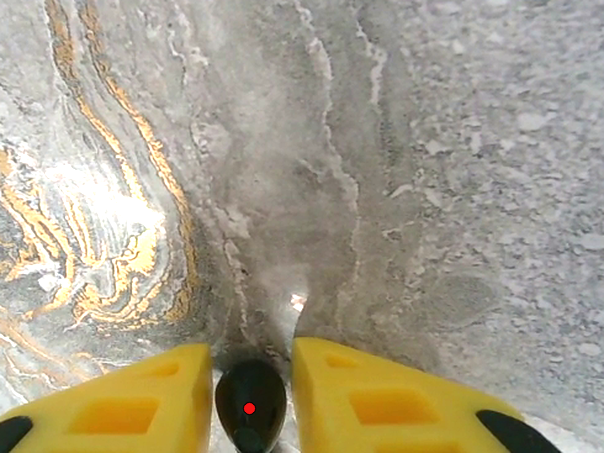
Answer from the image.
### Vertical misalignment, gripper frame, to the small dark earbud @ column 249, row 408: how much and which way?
Down: 0.2 cm.

